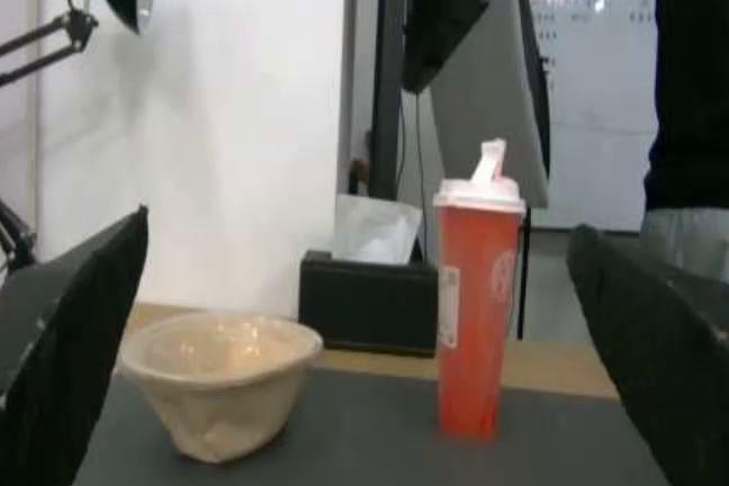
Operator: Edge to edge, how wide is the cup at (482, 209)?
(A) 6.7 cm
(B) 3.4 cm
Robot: (A) 6.7 cm
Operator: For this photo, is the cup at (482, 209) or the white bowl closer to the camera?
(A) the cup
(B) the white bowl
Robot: (B) the white bowl
